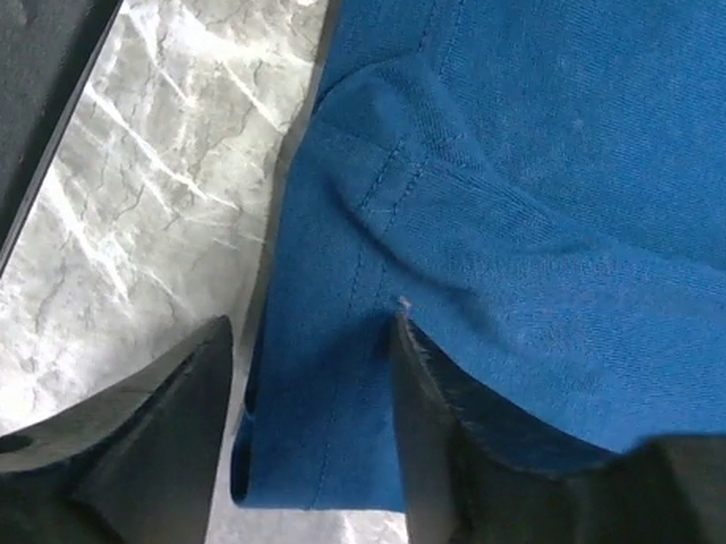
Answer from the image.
**Question:** Need the closer of point (565,423) and point (486,389) to the camera.
**Answer:** Point (486,389)

**Question:** Estimate the camera's range to point (562,443).
**Answer:** 7.8 cm

**Question:** So how far is point (233,304) from point (565,423)?
**Answer:** 9.4 cm

**Question:** For this image, determine the depth of point (307,114).
**Answer:** 13.6 cm

**Question:** Please verify whether the lens is less than 8 cm from point (233,304).
**Answer:** No

**Question:** Let me know the depth of point (400,3).
**Answer:** 13.0 cm

**Question:** the depth at point (625,70)?
**Answer:** 14.3 cm

**Question:** How far are point (625,70) and point (307,114) from each other?
**Answer:** 7.3 cm

